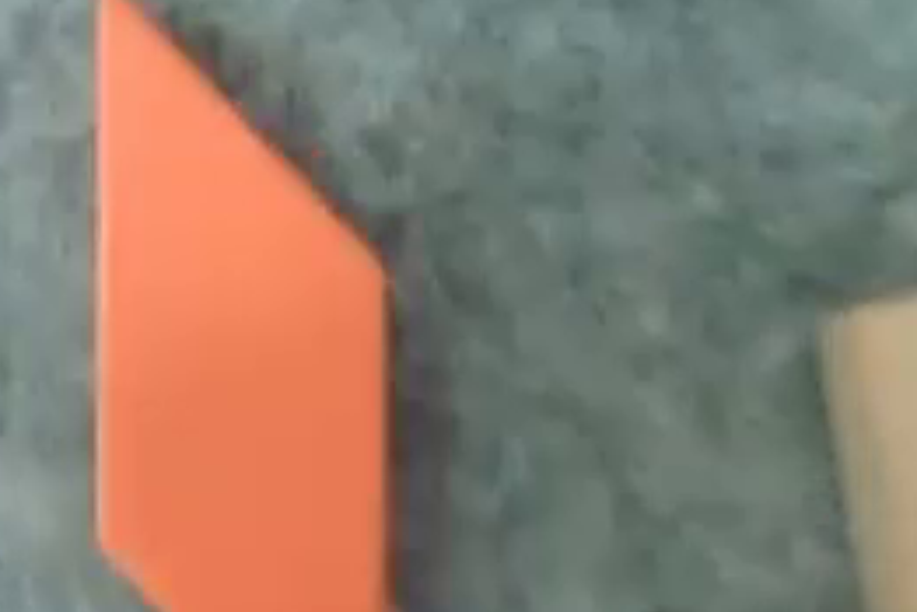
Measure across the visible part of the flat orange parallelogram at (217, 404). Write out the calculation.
Real size ≈ 2.8 cm
Endpoints: (93, 407), (391, 400)
Apparent size = √((391 - 93)² + (407 - 400)²) = 298 px
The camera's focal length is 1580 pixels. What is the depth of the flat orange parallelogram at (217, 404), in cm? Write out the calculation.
Distance from the camera = focal length · real size / apparent size = 1580 · 2.8 / 298 = 14.8 cm
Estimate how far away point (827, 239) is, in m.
0.148
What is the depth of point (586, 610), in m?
0.152
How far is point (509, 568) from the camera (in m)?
0.152
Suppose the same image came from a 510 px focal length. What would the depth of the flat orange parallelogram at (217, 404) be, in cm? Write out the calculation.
Distance from the camera = focal length · real size / apparent size = 510 · 2.8 / 298 = 4.8 cm
